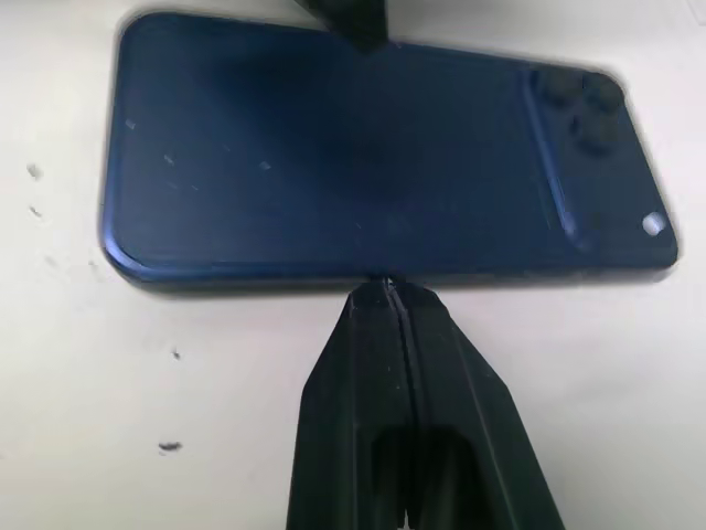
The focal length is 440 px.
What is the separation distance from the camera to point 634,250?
0.404 feet

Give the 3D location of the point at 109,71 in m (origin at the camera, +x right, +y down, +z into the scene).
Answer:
(-0.058, -0.047, 0.105)

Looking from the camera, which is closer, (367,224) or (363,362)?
(363,362)

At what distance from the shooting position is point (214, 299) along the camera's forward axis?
0.313ft

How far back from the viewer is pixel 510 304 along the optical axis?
0.362 feet

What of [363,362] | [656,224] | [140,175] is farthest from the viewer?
[656,224]

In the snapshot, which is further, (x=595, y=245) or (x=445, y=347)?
(x=595, y=245)

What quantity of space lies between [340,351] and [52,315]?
2.49 inches

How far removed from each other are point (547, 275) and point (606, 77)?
0.263ft

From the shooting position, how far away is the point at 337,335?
7.3 centimetres

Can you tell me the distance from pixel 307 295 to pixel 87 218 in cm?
5.1

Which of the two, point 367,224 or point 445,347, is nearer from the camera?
point 445,347

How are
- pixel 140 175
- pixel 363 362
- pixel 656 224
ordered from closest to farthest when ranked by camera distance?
pixel 363 362 → pixel 140 175 → pixel 656 224

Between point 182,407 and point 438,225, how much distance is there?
0.223ft

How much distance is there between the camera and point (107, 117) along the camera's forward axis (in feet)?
0.332

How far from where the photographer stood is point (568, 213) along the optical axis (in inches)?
4.67

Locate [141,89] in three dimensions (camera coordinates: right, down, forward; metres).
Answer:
(-0.047, -0.040, 0.099)

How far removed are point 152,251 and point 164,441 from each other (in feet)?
0.125

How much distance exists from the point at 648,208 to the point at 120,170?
144mm

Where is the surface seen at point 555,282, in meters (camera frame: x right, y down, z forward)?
(0.056, 0.005, 0.117)

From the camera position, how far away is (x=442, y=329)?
0.071m

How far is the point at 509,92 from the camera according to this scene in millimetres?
129

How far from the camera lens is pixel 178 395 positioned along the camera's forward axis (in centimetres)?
8.9
